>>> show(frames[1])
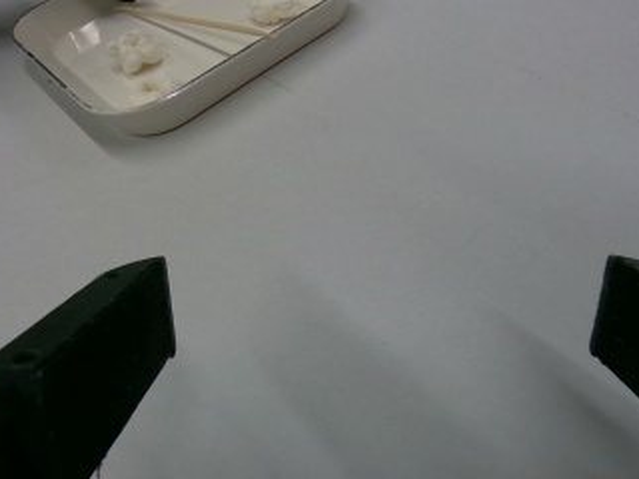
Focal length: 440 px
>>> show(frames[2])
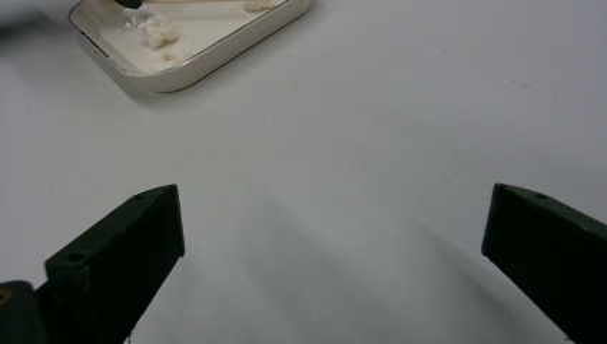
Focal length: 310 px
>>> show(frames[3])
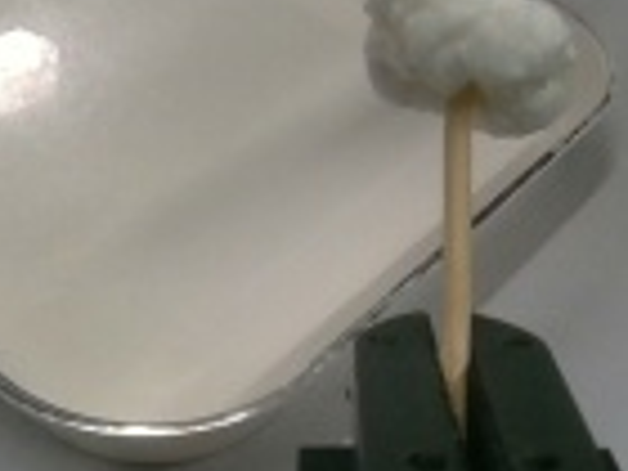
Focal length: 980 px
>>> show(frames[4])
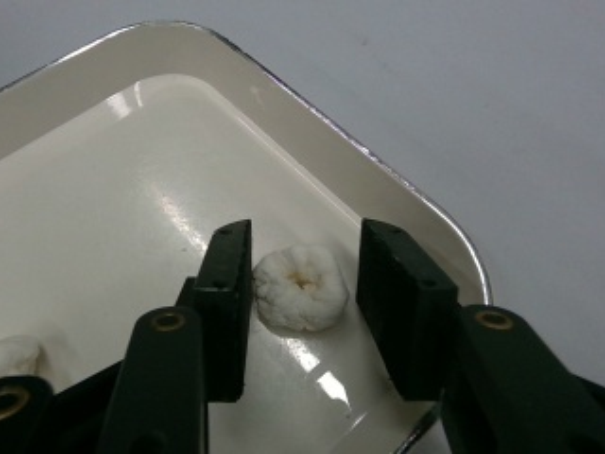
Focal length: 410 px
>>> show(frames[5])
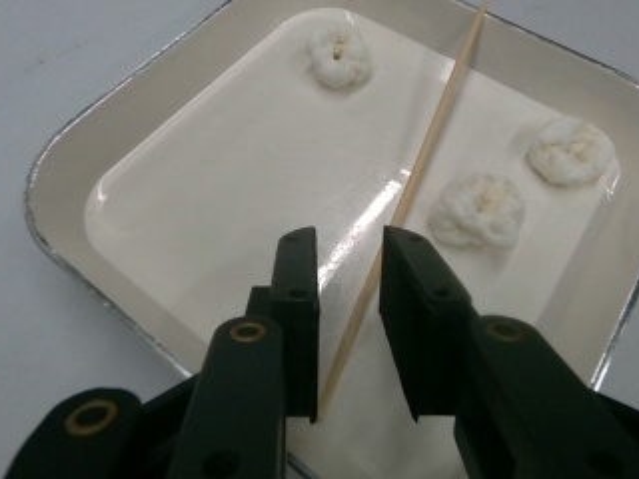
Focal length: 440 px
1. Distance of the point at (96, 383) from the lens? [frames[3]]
About 15 centimeters from the camera.
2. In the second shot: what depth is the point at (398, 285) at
Maybe 11 centimeters.
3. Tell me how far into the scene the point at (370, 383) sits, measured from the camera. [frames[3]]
Roughly 9 centimeters.
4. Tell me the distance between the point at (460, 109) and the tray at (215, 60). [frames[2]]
14 centimeters
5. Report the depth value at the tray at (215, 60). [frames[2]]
Around 19 centimeters.
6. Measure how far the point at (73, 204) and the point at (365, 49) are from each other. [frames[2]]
approx 18 centimeters
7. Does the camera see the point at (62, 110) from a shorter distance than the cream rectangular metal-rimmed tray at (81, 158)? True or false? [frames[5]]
false
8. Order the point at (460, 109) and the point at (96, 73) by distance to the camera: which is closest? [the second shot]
The point at (460, 109) sits closer.
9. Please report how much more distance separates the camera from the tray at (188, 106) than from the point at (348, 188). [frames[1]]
Around 3 centimeters, I think.
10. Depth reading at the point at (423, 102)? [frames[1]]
The depth is 18 centimeters.
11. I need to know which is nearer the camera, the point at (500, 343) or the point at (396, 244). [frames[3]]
The point at (500, 343) is the nearer one.
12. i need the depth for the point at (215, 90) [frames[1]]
That's 19 centimeters.
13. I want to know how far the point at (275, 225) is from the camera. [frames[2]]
Approximately 13 centimeters.
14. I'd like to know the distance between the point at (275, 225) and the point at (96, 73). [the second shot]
Looks like 18 centimeters.
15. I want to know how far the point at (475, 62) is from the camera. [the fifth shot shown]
Estimated at 16 centimeters.
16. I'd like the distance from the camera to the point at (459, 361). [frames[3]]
I'd say 10 centimeters.
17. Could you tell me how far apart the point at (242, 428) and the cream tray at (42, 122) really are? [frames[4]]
Around 12 centimeters.
